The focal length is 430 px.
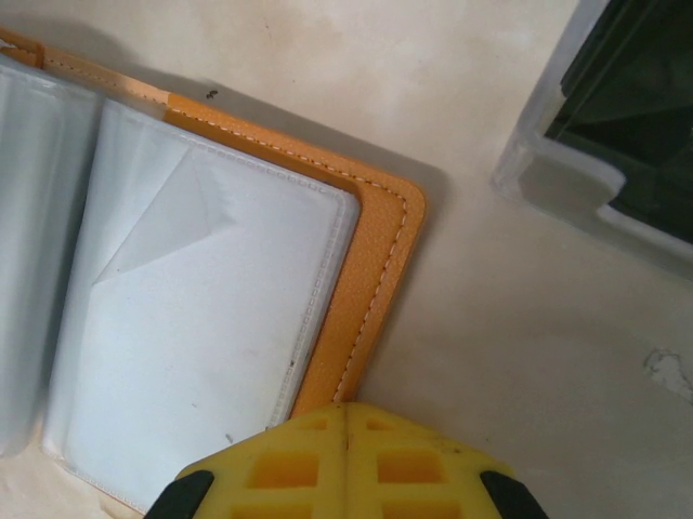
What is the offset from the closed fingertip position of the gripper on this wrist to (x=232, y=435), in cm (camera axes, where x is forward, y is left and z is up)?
(0.2, 2.6, -0.3)

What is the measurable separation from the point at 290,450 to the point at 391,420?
2.0cm

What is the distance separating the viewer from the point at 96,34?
101 mm

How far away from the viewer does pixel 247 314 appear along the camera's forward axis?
0.291 feet

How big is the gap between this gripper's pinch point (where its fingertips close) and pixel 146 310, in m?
0.051

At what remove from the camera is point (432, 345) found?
0.285 ft

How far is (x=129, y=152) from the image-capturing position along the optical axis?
0.088 metres

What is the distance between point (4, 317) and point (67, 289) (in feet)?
0.047

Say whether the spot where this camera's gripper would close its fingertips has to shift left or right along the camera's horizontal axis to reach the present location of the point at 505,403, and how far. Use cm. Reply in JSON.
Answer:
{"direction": "right", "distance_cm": 3.1}

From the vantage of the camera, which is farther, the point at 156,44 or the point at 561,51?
the point at 156,44

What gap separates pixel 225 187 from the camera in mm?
85

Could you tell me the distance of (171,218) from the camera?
8.9 centimetres

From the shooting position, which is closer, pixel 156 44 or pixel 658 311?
pixel 658 311

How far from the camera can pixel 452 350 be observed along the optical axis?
0.086 m

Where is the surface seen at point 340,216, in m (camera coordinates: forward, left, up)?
(0.081, 0.001, 0.009)

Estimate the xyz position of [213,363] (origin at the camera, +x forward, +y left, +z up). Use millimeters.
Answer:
(93, 29, -22)

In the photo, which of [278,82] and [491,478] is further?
[278,82]

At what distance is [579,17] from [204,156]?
7.2cm

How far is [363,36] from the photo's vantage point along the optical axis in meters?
0.082

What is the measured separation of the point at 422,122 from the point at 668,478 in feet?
0.261

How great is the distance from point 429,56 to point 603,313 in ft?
0.187

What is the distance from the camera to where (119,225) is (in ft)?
0.300

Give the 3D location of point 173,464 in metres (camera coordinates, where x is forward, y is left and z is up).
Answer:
(0.100, 0.041, -0.048)
